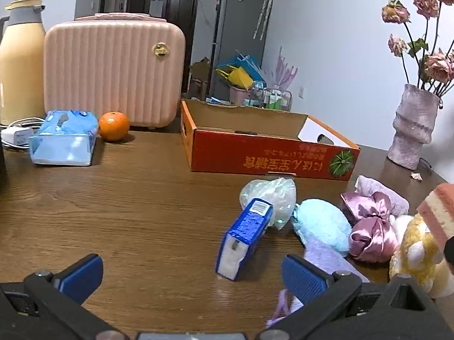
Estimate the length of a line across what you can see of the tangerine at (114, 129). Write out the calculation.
True span ≈ 5.7 cm
Edge pixels: (114, 111), (114, 141)
Span in the image = 141 - 111 = 30 px
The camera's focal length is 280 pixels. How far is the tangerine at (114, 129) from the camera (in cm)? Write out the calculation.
Depth = focal length × true span / span in the image = 280 × 5.7 / 30 = 53.2 cm
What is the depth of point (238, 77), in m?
2.55
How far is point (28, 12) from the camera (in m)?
0.46
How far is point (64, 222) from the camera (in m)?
0.30
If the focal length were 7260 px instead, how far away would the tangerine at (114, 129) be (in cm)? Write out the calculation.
Depth = focal length × true span / span in the image = 7260 × 5.7 / 30 = 1379.4 cm
